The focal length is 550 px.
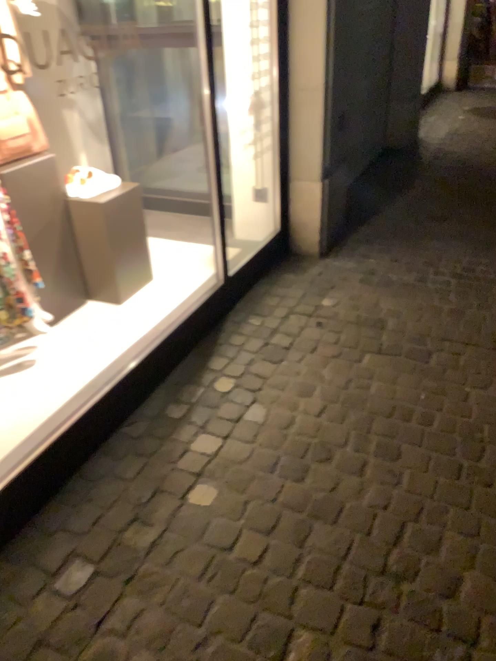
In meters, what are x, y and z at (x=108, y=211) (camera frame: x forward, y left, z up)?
(2.46, 0.62, 0.50)

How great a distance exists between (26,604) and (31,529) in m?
0.23

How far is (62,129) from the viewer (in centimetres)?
340

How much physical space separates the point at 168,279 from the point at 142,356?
83 centimetres

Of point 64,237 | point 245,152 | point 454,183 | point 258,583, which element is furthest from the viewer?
point 454,183

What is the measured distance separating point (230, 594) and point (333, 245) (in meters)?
2.27

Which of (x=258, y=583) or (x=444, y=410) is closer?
(x=258, y=583)

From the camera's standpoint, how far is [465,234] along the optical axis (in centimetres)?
334

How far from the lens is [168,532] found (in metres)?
1.57

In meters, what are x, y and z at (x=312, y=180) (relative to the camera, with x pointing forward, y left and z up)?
(2.97, -0.35, 0.76)

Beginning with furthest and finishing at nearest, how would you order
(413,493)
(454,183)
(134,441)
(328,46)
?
(454,183), (328,46), (134,441), (413,493)

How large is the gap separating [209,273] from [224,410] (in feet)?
2.50

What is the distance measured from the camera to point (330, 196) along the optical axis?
3.22 m

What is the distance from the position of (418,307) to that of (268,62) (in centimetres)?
140

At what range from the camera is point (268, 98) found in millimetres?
2820

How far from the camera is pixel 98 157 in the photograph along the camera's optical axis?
3578mm

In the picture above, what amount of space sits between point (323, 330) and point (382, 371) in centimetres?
38

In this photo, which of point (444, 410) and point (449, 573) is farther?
point (444, 410)

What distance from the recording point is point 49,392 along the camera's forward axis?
6.66 feet

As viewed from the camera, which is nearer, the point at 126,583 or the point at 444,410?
the point at 126,583

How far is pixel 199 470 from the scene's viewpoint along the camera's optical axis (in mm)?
1771

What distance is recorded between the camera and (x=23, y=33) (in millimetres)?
3207

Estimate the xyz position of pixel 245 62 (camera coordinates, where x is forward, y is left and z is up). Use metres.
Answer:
(2.73, 0.01, 1.29)
